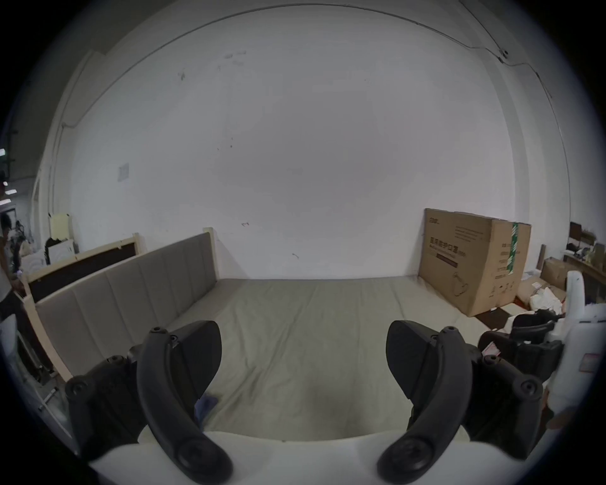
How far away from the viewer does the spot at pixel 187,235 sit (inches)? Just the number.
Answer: 47.0
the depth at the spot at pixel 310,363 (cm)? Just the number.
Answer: 51.6
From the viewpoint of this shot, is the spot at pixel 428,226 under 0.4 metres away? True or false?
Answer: False.
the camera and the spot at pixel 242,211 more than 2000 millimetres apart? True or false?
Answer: False.
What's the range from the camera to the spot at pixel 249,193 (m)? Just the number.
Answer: 1.111
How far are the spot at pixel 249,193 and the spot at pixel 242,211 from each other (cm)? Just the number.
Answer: 13.1
